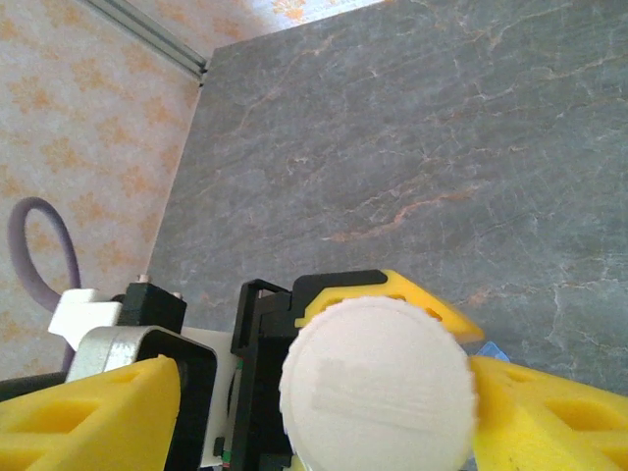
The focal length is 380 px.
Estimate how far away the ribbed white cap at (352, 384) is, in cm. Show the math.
True size ≈ 3.8 cm
Endpoints: (280, 384), (473, 384)
Apparent size = 473 - 280 = 193 px
Distance = focal length × true size / apparent size = 380 × 3.8 / 193 = 7.5 cm
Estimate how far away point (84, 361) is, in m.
0.108
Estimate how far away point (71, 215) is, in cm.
63.6
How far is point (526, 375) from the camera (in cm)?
7.9
